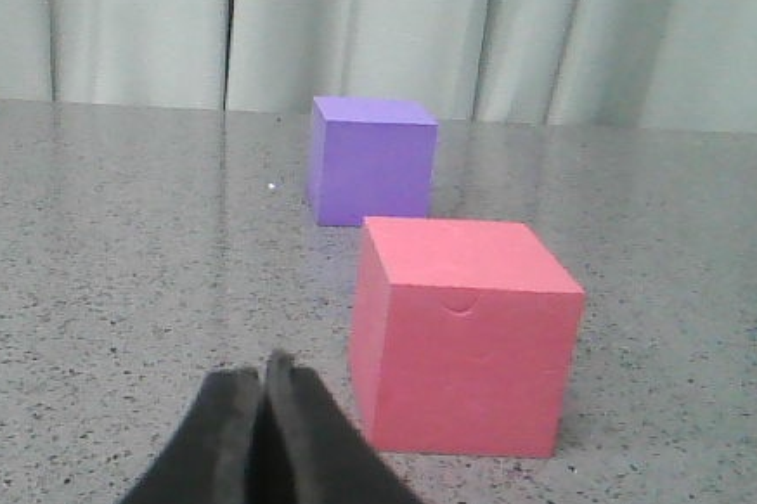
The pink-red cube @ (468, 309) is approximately 0.08 m in width.
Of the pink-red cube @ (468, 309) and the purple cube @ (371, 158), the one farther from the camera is the purple cube.
